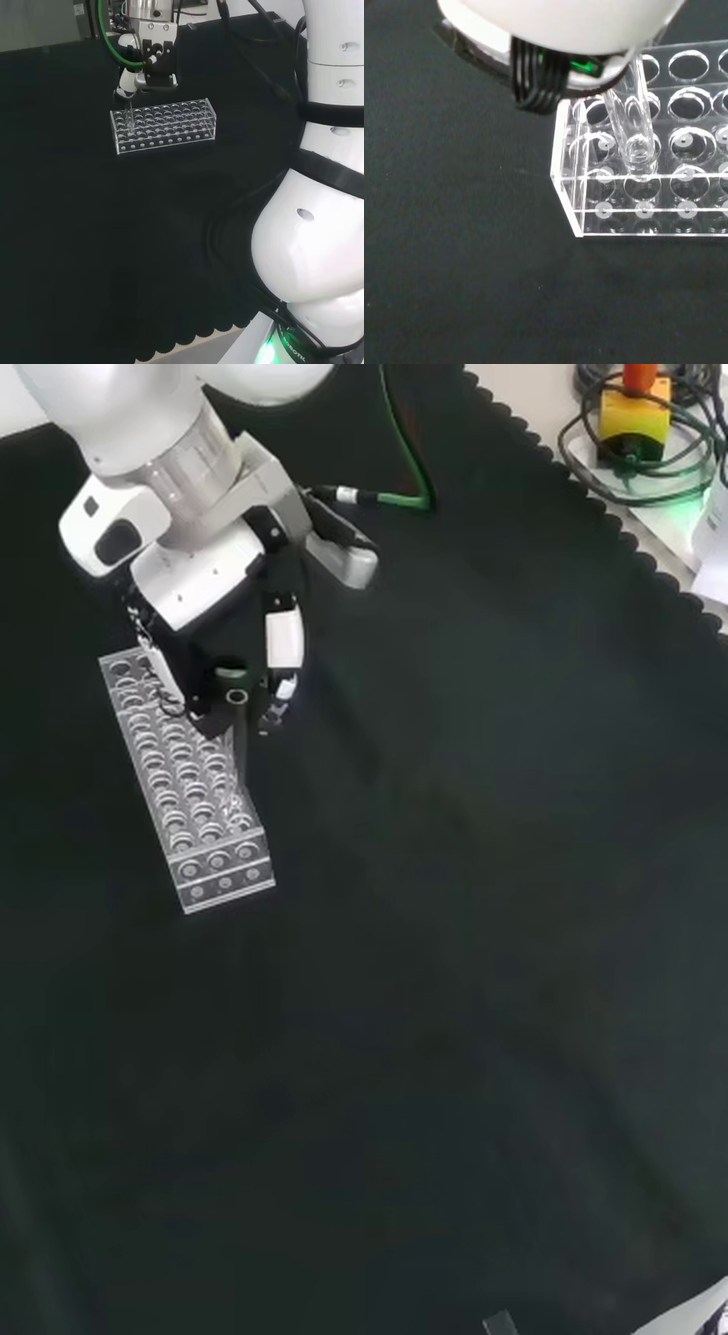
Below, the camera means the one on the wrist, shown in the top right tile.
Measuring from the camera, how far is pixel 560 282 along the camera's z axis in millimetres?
274

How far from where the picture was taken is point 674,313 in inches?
9.88

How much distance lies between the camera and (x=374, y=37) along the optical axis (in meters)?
0.42

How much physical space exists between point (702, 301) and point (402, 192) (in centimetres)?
21.2

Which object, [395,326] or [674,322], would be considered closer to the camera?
[674,322]

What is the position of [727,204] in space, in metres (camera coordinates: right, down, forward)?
(0.103, 0.013, 0.266)

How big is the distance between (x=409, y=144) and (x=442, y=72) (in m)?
0.07

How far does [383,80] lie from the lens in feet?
1.28

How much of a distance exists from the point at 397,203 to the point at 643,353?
192mm

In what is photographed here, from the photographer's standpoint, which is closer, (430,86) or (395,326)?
(395,326)

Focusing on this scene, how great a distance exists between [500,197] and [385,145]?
111 millimetres

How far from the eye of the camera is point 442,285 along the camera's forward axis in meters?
0.29

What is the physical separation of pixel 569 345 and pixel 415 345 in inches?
3.66

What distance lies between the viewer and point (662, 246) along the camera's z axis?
0.27m

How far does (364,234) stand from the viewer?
323 millimetres

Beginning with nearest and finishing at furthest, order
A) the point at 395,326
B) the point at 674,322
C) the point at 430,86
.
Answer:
1. the point at 674,322
2. the point at 395,326
3. the point at 430,86

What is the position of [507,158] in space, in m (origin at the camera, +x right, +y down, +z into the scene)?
(-0.027, -0.016, 0.324)

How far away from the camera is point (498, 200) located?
310 mm

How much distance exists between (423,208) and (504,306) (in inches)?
3.74

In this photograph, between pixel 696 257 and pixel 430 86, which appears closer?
pixel 696 257

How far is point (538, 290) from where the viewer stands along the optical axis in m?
0.28

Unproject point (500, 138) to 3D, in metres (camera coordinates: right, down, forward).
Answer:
(-0.033, -0.032, 0.334)

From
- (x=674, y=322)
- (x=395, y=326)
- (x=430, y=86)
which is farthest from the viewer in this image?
(x=430, y=86)
